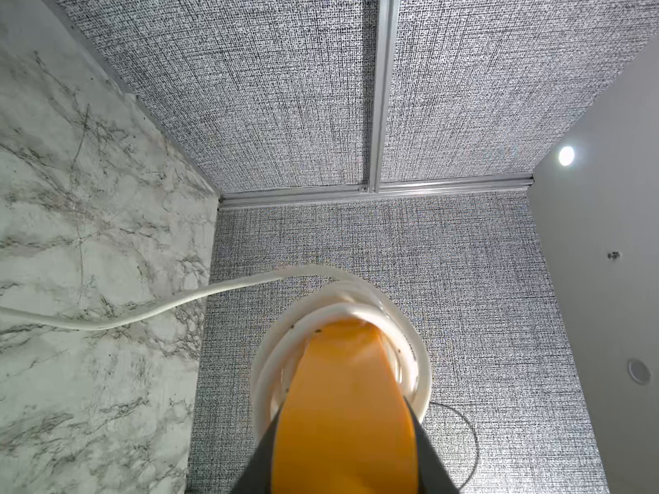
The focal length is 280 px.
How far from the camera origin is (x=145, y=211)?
1.747 feet

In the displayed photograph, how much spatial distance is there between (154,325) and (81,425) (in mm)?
174

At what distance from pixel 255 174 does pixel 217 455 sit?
2.210ft

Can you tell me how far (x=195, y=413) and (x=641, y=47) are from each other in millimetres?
1180

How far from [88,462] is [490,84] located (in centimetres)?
89.4

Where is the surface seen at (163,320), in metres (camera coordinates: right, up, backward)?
(-0.334, -0.139, -0.567)

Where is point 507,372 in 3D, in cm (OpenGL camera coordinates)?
(44.6, -29.4, -67.1)

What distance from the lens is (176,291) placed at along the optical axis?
0.61 metres

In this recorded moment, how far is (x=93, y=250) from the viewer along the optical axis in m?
0.42

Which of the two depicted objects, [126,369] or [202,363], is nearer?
[126,369]

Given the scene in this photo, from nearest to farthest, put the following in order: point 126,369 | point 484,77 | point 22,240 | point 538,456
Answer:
point 22,240 → point 126,369 → point 484,77 → point 538,456

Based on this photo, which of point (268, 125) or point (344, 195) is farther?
point (344, 195)

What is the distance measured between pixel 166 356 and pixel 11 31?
50.1cm

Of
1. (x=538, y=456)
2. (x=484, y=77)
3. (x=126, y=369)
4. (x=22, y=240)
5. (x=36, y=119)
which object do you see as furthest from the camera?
(x=538, y=456)

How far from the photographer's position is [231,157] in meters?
0.71

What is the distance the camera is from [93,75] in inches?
17.20

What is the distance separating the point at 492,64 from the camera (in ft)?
1.65

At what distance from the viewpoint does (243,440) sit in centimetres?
67.9

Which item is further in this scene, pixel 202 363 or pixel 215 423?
pixel 202 363

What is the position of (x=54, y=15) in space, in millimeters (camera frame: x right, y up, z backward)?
(-365, 289, -388)

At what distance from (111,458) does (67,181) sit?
1.287 feet

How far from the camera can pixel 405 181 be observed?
817 millimetres

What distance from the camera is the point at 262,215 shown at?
2.838ft
